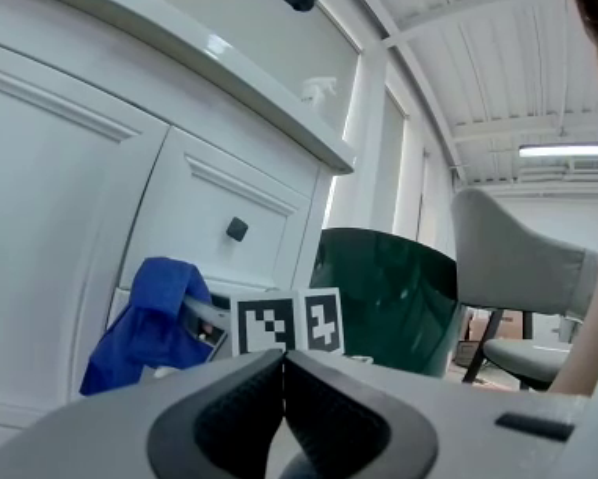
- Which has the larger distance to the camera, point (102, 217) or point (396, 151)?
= point (396, 151)
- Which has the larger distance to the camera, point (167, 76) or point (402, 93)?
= point (402, 93)
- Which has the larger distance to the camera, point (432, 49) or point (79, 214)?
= point (432, 49)
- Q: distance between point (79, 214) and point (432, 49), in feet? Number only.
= 10
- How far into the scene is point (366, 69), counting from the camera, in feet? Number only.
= 6
